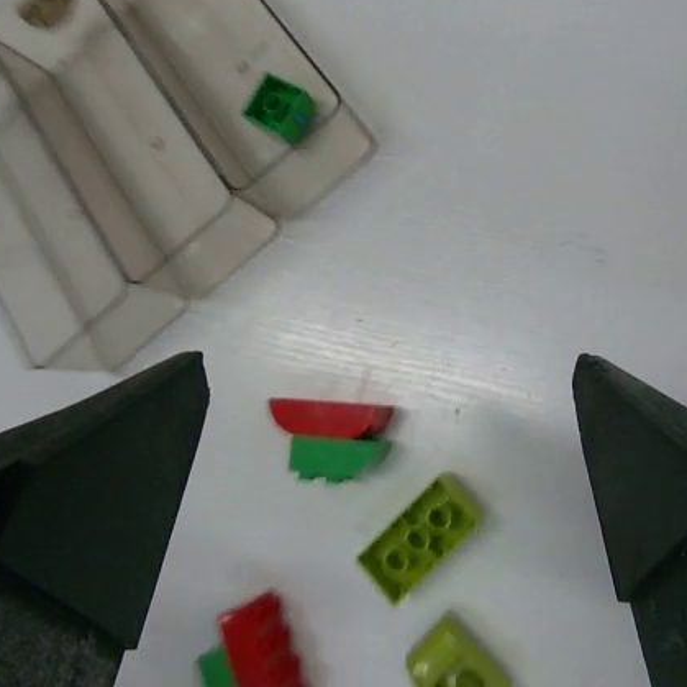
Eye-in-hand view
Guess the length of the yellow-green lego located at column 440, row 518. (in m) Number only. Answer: 0.067
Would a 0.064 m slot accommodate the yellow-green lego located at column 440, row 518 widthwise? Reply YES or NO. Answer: YES
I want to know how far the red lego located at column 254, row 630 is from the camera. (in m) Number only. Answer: 0.334
